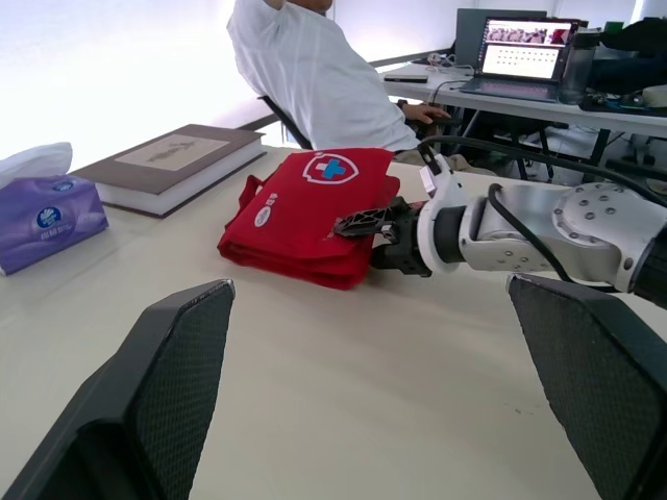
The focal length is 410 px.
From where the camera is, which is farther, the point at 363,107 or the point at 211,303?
the point at 363,107

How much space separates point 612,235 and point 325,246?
232 mm

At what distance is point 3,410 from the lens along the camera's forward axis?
0.915 feet

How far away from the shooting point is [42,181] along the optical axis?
441mm

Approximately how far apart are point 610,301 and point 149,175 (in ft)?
1.92

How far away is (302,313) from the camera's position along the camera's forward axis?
36.8cm

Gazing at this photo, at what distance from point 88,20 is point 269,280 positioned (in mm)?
683

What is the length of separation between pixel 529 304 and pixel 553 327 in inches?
0.50

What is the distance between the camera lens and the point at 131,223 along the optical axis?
517 millimetres

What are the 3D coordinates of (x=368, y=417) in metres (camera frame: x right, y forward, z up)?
(0.022, 0.277, -0.111)

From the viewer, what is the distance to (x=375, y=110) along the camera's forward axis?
112.4cm

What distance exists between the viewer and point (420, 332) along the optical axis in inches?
13.63

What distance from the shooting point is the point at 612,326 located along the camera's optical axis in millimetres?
68

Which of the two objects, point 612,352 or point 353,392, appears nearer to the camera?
point 612,352

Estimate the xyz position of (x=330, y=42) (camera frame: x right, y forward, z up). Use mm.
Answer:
(-13, 1066, 561)

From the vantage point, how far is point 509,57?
1.38 meters

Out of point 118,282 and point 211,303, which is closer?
point 211,303

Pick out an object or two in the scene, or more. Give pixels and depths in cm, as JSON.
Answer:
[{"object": "white shirt", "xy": [313, 72], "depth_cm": 106.2}, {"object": "pouch", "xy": [313, 204], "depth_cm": 43.3}]
